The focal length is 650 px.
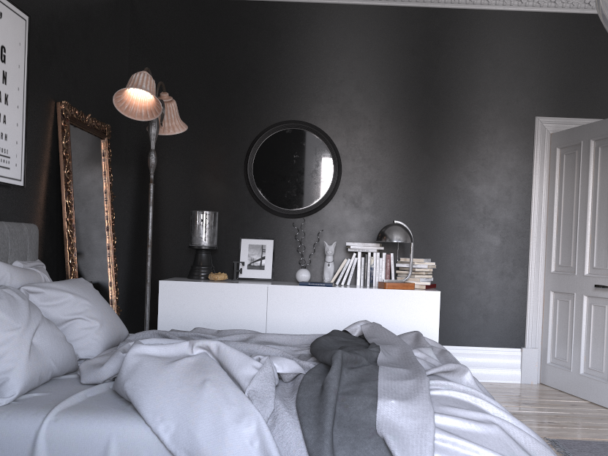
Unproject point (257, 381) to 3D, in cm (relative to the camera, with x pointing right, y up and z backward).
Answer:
(-18, -59, -248)

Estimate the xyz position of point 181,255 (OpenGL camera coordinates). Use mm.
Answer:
(-1159, -260, -6220)

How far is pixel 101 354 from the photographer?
10.8ft

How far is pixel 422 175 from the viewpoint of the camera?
6148 millimetres

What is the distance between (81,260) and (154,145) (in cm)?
103

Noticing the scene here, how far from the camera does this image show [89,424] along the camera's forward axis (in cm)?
235

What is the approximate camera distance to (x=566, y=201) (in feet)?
19.1

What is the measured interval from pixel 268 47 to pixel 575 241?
334 cm

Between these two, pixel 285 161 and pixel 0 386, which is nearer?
pixel 0 386

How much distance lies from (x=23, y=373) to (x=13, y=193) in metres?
1.88

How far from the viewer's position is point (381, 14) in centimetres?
620

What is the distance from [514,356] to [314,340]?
133 inches

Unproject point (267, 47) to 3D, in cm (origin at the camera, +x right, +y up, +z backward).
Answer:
(-34, 171, -624)

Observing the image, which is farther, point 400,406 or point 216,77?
point 216,77

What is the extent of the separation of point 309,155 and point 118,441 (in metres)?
4.17

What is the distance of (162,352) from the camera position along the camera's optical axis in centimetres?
269

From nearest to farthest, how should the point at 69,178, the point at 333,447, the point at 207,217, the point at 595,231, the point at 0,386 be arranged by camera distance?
the point at 333,447
the point at 0,386
the point at 69,178
the point at 595,231
the point at 207,217

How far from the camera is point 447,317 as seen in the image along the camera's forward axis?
240 inches

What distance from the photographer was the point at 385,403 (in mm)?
2318

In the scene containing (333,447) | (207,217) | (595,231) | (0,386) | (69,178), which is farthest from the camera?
(207,217)

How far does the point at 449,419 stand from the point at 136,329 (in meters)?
4.45

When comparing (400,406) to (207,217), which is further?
(207,217)

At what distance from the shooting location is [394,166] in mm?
6159
